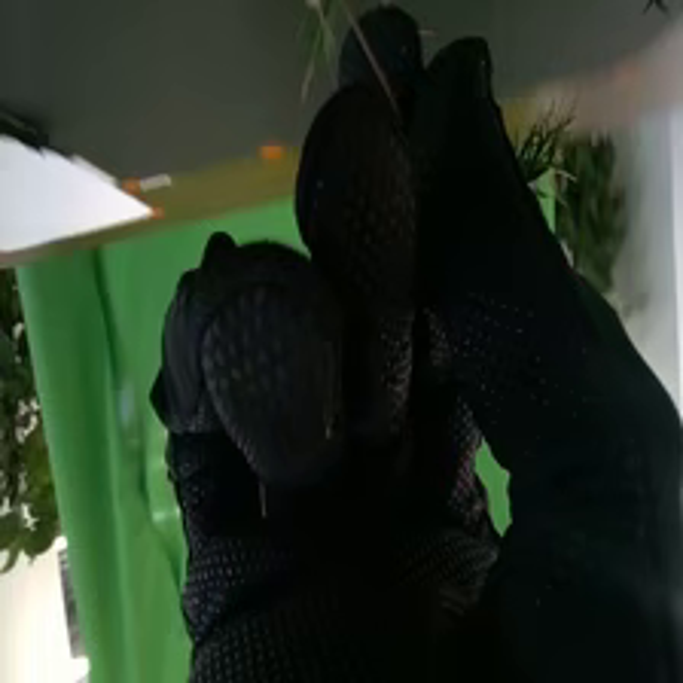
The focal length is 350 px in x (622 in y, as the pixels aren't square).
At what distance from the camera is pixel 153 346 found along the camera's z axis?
126.0 cm

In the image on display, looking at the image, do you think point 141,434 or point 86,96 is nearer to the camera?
point 86,96

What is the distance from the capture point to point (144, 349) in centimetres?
125.4

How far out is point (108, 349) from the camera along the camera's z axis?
125.3 cm

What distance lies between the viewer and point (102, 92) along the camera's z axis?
0.187m

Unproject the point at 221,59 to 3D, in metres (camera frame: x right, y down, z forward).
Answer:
(-0.067, -0.086, 0.186)

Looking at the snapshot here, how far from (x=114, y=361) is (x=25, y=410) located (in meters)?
1.762

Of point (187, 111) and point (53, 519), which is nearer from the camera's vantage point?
point (187, 111)

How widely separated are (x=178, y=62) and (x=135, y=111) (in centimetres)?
4.6

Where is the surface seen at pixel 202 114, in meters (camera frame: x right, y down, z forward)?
(-0.092, -0.082, 0.223)

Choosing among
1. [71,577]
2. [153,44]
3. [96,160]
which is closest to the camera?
[153,44]

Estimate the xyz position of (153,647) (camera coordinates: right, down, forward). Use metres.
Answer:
(-0.716, 0.653, 1.281)

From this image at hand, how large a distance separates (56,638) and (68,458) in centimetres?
234.6

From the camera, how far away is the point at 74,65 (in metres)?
0.170

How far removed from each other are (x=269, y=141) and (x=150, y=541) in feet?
4.242

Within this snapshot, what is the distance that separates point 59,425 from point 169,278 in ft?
1.498

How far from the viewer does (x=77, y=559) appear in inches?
46.97

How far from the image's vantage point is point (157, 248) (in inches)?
49.54

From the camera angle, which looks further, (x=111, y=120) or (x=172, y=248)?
(x=172, y=248)

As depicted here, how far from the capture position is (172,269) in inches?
49.78

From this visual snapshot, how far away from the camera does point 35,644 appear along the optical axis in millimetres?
2583

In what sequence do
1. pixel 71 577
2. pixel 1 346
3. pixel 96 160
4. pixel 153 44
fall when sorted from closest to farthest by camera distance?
pixel 153 44, pixel 96 160, pixel 71 577, pixel 1 346

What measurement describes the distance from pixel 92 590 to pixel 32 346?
0.522 meters
